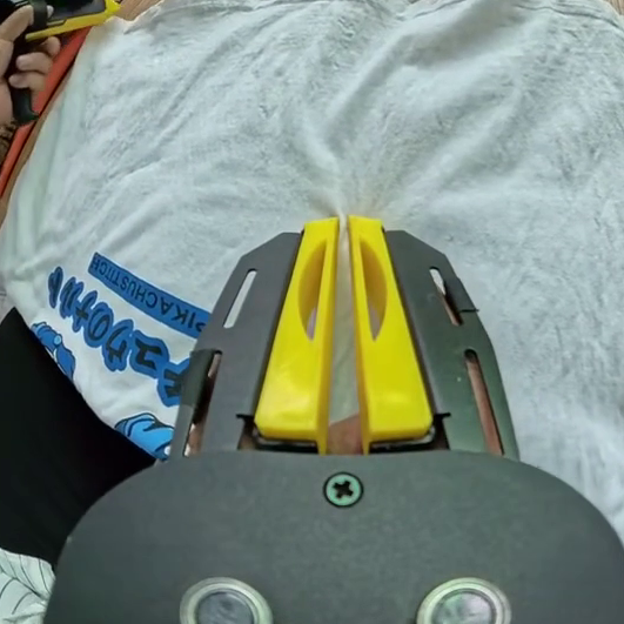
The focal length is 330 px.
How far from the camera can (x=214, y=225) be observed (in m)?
0.184

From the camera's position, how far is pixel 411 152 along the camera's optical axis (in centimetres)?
14.6

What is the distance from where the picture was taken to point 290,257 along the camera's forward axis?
0.100 metres

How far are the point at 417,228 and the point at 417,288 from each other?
6.9 cm

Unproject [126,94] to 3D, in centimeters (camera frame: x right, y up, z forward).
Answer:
(-17.3, 17.9, 22.4)

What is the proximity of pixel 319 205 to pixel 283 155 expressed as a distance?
0.133 ft

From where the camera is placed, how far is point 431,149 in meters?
0.142

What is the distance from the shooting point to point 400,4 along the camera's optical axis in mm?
153

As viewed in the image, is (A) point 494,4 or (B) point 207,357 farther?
(A) point 494,4

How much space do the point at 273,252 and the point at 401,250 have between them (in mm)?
40

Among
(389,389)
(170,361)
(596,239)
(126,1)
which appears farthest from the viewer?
(126,1)

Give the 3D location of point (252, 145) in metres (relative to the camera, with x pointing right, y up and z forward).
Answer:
(-0.039, 0.099, 0.181)

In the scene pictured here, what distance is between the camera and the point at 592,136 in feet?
0.361

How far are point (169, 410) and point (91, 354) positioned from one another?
0.262 feet

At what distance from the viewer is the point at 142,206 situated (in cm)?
20.2

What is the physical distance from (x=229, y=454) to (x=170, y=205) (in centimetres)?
17.9

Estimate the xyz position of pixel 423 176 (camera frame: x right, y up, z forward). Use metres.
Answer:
(0.054, 0.065, 0.144)

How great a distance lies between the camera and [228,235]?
18.1 cm

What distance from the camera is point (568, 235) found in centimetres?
11.8

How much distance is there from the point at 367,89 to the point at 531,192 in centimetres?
10.9

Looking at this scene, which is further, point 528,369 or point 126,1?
point 126,1

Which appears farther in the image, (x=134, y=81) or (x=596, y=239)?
(x=134, y=81)

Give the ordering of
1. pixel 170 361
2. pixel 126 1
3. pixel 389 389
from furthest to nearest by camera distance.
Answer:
1. pixel 126 1
2. pixel 170 361
3. pixel 389 389
